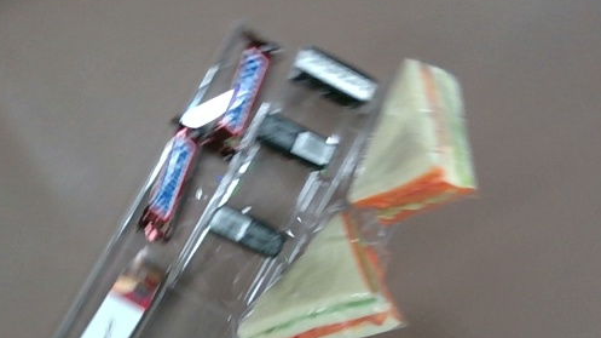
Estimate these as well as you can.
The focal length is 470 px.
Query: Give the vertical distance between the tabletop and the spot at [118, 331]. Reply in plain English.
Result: The spot at [118, 331] is 10.9 centimetres above the tabletop.
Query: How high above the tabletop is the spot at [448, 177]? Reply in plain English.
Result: Relative to the tabletop, the height of the spot at [448, 177] is 25.6 centimetres.
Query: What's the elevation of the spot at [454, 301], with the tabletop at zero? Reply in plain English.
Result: Relative to the tabletop, the height of the spot at [454, 301] is 0.0 centimetres.
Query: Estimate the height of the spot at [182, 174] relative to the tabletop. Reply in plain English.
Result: Measured up from the tabletop, the spot at [182, 174] is at 4.6 centimetres.
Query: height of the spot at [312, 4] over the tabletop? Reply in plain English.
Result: The spot at [312, 4] is 0.0 centimetres above the tabletop.
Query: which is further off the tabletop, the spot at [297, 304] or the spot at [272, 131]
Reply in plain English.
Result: Of the spot at [297, 304] and the spot at [272, 131], the spot at [297, 304] is higher.
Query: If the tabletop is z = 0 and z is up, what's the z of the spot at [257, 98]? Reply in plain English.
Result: The spot at [257, 98] is 2.9 centimetres above the tabletop.
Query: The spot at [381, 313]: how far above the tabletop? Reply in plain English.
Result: The spot at [381, 313] is 24.8 centimetres above the tabletop.
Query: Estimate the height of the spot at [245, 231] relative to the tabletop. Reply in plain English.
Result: Measured up from the tabletop, the spot at [245, 231] is at 13.8 centimetres.
